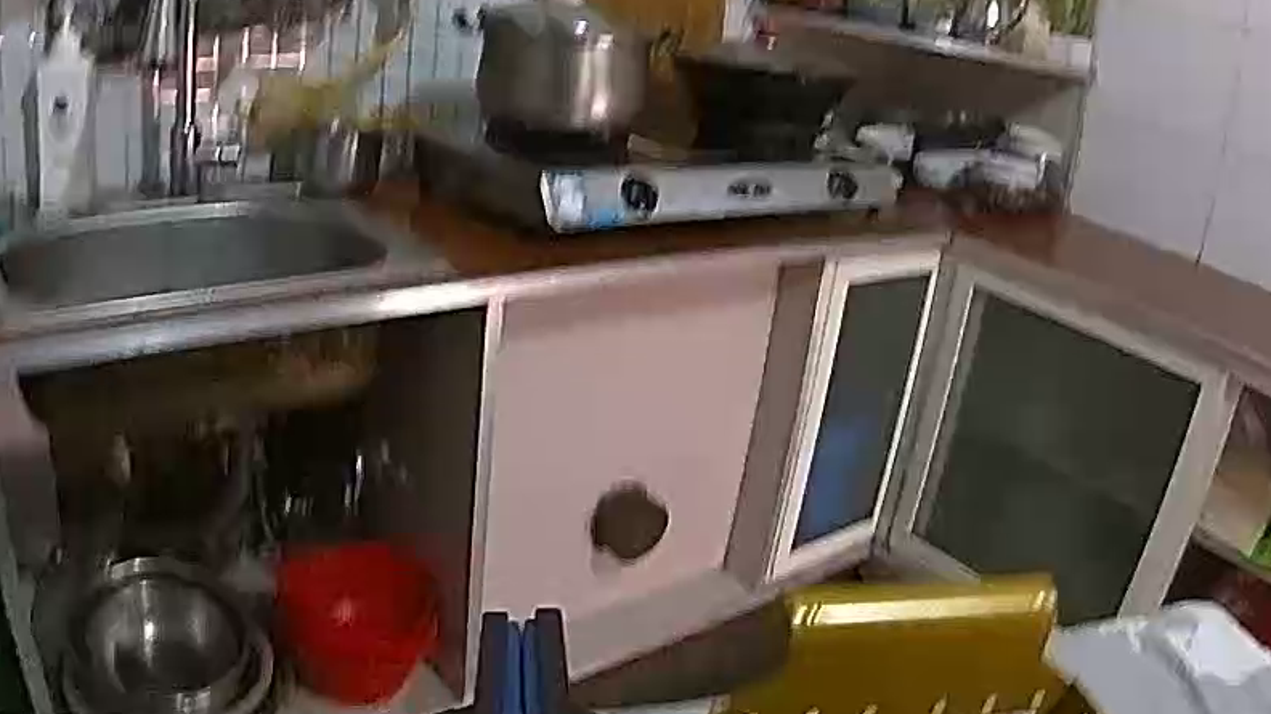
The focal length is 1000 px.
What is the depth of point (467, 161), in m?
1.311
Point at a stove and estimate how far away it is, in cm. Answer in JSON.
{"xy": [602, 185], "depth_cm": 121.0}
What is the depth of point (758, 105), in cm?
145.5
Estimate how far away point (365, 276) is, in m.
1.040
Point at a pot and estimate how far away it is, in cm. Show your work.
Pixel: (559, 69)
Opposite edges: (482, 52), (647, 62)
Size in pixels = √((647 - 482)² + (62 - 52)²) = 165 px
Physical size ≈ 22.4 cm
Distance = focal length · physical size / size in pixels = 1000 · 22.4 / 165 = 135.8 cm
